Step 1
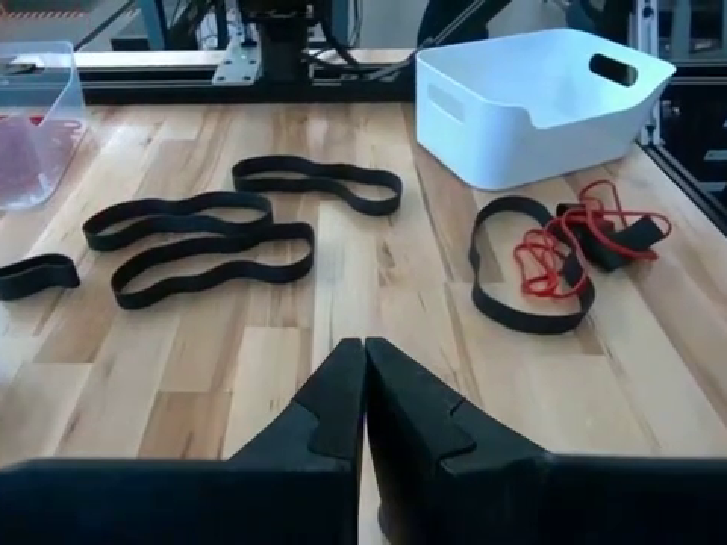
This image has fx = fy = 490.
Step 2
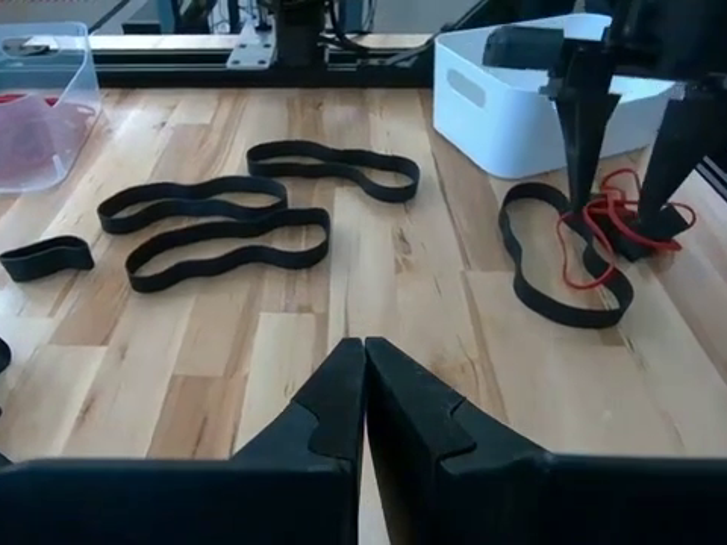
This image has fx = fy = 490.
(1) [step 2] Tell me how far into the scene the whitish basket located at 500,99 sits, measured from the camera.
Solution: From where the picture was taken, the whitish basket located at 500,99 is about 0.385m away.
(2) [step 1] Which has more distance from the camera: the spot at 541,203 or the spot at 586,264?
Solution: From the camera's viewpoint, the farther of the spot at 586,264 and the spot at 541,203 is the spot at 541,203.
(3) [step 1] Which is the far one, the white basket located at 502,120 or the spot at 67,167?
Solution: Ranking the white basket located at 502,120 and the spot at 67,167 by depth, the farther comes out as the spot at 67,167.
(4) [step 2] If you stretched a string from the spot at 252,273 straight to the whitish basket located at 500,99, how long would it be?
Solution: The real-world distance between the spot at 252,273 and the whitish basket located at 500,99 is approximately 0.230m.
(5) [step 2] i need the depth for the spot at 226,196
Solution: The image puts the spot at 226,196 at a depth of 0.394m.
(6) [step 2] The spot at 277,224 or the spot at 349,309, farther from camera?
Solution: Looking at the spot at 277,224 and the spot at 349,309, the one further back is the spot at 277,224.
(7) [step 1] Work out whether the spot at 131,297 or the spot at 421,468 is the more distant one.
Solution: Of the spot at 131,297 and the spot at 421,468, the more distant from the viewpoint is the spot at 131,297.
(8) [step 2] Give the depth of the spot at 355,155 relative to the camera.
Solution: Measured from the camera, the spot at 355,155 is 0.432m away.
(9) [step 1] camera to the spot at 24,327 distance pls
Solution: The distance between the camera and the spot at 24,327 comes out to 0.298m.
